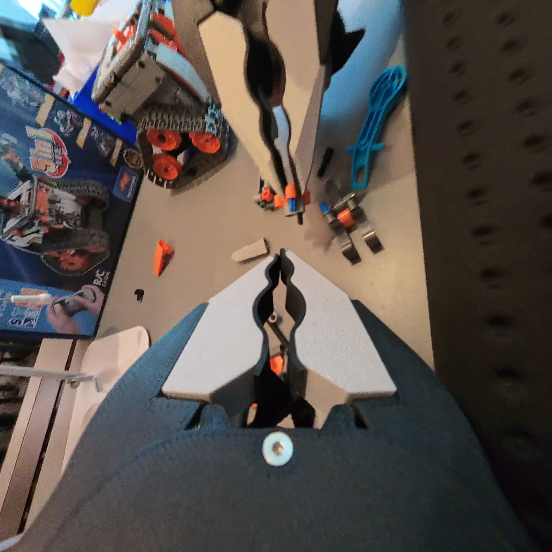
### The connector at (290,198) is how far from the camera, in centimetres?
Looks like 16 centimetres.

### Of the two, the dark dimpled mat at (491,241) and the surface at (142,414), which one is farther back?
I think the dark dimpled mat at (491,241).

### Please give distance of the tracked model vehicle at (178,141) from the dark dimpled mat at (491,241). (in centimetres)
Roughly 31 centimetres.

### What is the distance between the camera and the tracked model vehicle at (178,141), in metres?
I'd estimate 0.29 metres.

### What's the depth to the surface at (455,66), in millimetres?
It's 147 millimetres away.

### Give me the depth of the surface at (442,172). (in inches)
Looks like 5 inches.

